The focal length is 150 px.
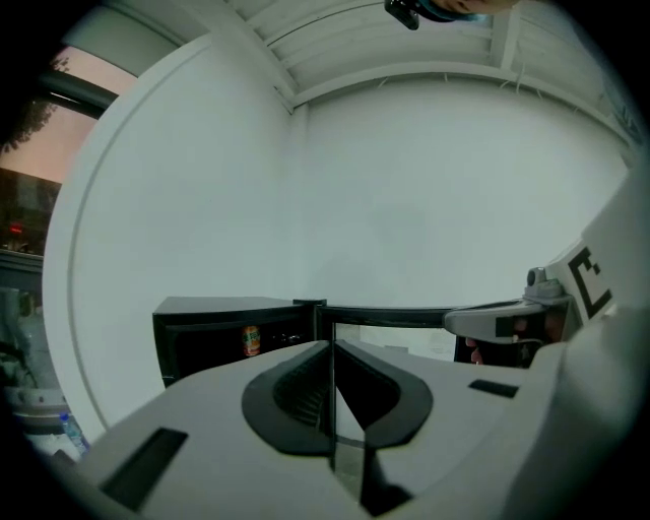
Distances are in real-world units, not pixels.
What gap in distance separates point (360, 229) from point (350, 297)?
352mm

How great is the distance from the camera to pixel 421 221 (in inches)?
25.53

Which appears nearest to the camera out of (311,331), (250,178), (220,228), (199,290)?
(311,331)

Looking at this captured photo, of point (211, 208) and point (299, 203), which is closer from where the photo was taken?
point (211, 208)

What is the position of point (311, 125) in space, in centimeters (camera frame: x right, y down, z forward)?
(-12.3, -112.2, 102.4)

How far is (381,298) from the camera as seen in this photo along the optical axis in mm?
693

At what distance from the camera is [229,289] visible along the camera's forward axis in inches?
23.92

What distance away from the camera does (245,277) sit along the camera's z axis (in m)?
0.692

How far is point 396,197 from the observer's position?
70.9 cm

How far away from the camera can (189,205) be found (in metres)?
0.461

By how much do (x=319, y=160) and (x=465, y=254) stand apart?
1.012 meters

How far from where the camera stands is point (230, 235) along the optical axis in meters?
0.631

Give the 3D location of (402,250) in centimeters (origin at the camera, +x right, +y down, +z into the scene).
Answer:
(36.0, -4.8, 67.5)

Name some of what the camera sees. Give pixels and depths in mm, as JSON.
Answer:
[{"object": "can", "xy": [251, 340], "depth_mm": 402}]

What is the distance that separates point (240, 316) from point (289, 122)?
1.545 meters

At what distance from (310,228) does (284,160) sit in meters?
0.590

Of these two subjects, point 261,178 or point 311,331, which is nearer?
point 311,331

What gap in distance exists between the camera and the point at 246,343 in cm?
39.5
